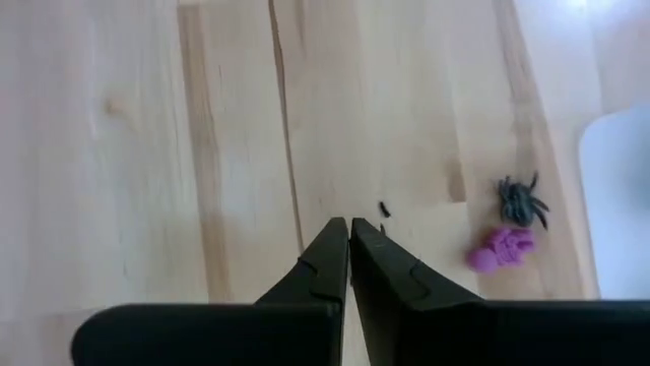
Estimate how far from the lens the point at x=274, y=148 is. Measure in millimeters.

roughly 158 mm

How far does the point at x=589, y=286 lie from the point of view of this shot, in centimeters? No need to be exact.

roughly 17 cm

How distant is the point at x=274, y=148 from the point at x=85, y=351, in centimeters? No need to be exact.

roughly 13 cm

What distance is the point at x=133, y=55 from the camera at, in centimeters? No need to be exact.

roughly 15 cm

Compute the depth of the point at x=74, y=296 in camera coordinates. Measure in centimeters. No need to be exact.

roughly 14 cm

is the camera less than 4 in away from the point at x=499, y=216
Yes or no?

no

